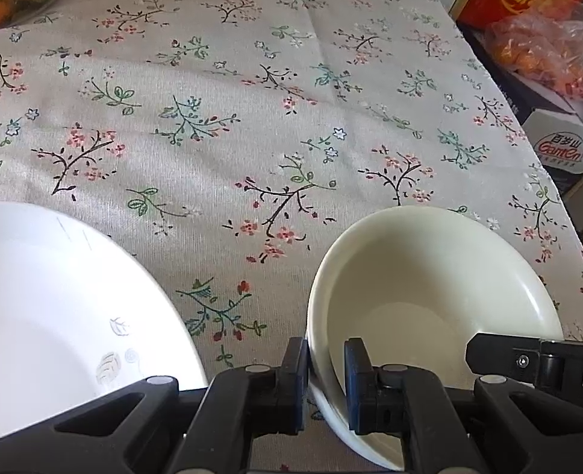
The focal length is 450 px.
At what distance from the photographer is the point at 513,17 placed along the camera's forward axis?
1.972 feet

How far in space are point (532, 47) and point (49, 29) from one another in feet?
2.078

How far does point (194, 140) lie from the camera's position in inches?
10.07

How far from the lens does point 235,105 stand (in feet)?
0.912

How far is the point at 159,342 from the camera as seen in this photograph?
0.146m

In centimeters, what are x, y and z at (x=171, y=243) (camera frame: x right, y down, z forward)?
(-5.9, 0.3, 21.4)

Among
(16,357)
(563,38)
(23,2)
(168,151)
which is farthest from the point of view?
(563,38)

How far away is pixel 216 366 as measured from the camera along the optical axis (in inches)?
7.36

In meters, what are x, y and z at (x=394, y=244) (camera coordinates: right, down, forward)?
(0.042, 0.003, 0.182)

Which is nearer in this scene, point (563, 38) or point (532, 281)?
point (532, 281)

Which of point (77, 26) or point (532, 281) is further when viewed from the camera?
point (77, 26)

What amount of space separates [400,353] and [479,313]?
4.1 centimetres

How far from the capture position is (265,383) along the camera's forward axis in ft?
0.336

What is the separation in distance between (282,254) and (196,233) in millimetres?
44

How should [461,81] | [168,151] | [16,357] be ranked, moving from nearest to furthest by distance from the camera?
[16,357] < [168,151] < [461,81]

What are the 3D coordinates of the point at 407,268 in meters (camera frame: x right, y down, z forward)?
(0.050, 0.014, 0.189)

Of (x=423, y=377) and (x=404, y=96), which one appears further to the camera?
(x=404, y=96)

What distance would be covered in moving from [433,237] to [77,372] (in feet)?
0.506

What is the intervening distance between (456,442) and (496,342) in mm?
101

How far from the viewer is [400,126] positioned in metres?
0.308

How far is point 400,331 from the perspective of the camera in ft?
0.615

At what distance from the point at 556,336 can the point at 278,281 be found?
5.15 inches

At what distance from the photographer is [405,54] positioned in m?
0.382
